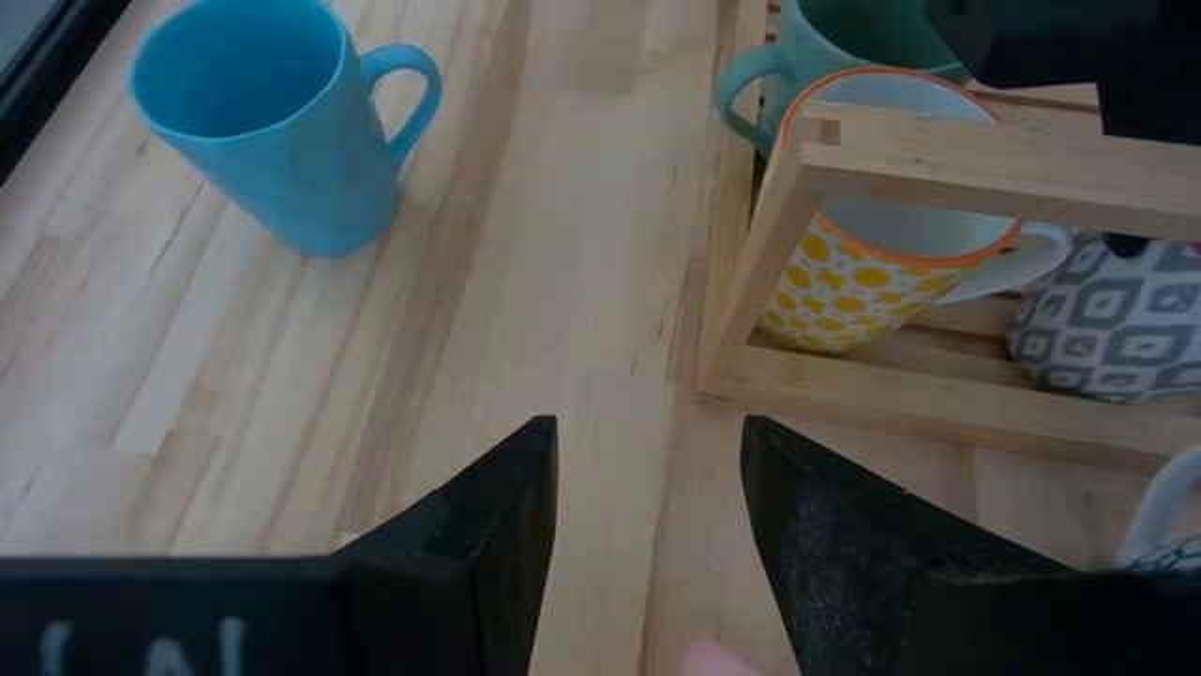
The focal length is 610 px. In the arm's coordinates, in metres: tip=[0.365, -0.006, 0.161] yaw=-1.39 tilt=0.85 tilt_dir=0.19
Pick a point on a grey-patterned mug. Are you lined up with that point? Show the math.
Grey-patterned mug: pixel (1102, 337)
Where the gripper would land if it went straight down: (633, 578)
Error right in the picture ≈ 0.180 m
Error up in the picture ≈ 0.078 m
Picture right, in the arm's axes = (cos(yaw), sin(yaw)) = (cos(-1.39), sin(-1.39)) = (0.180, -0.984)
Picture up, in the arm's axes = (-sin(yaw), cos(yaw)) = (0.984, 0.180)
Move = error right * picture right + error up * picture up = 0.180 * (0.180, -0.984) + 0.078 * (0.984, 0.180) = (0.109, -0.163) m
Goal = tip + move = (0.365, -0.006) + (0.109, -0.163) = (0.474, -0.169) m
Distance to move = sqrt(0.109^2 + (-0.163)^2) = 0.196 m
Lined up (within 0.02 m)? 0.196 >= 0.02, so no
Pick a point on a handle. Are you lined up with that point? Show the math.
Handle: pixel (395, 57)
Where the gripper would land if it went straight down: (633, 578)
Error right in the picture ≈ -0.103 m
Error up in the picture ≈ 0.200 m
Picture right, in the arm's axes = (cos(yaw), sin(yaw)) = (cos(-1.39), sin(-1.39)) = (0.180, -0.984)
Picture up, in the arm's axes = (-sin(yaw), cos(yaw)) = (0.984, 0.180)
Move = error right * picture right + error up * picture up = -0.103 * (0.180, -0.984) + 0.200 * (0.984, 0.180) = (0.178, 0.137) m
Goal = tip + move = (0.365, -0.006) + (0.178, 0.137) = (0.543, 0.131) m
Distance to move = sqrt(0.178^2 + 0.137^2) = 0.225 m
Lined up (within 0.02 m)? 0.225 >= 0.02, so no
